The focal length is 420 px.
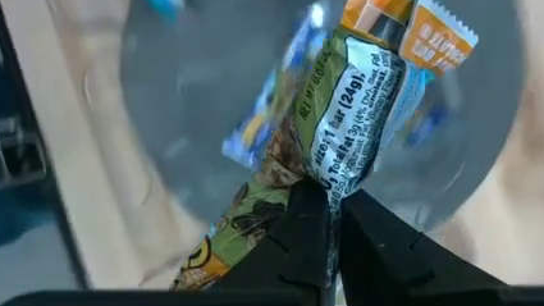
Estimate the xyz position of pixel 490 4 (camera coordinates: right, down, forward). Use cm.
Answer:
(17.3, -11.7, 31.3)

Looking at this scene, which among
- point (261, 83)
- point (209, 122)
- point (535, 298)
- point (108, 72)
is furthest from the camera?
point (108, 72)

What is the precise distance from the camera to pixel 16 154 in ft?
1.497

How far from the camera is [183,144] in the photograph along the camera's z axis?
42.4 cm

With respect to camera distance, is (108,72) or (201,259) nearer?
(201,259)

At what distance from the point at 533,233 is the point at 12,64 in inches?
21.99

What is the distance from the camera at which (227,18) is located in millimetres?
386

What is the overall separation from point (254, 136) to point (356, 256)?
296 millimetres

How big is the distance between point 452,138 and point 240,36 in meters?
0.208

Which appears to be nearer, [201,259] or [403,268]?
[403,268]

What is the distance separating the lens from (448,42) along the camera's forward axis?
0.317 ft

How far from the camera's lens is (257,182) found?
11.2 centimetres

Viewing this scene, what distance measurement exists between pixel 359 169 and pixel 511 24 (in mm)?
291

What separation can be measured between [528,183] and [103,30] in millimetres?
427

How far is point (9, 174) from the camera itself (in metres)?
0.450

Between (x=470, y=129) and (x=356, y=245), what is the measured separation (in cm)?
29.2

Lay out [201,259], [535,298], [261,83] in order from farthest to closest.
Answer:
1. [261,83]
2. [201,259]
3. [535,298]

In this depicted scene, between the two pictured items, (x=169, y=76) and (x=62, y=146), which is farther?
(x=62, y=146)

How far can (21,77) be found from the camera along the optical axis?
19.13 inches

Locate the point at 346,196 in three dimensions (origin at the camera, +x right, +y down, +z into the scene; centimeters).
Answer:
(1.7, 1.0, 9.5)

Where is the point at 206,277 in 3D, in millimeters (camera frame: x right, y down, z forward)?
(-15, 29, 102)

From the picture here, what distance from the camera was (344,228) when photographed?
0.090 m

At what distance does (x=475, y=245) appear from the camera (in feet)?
1.138
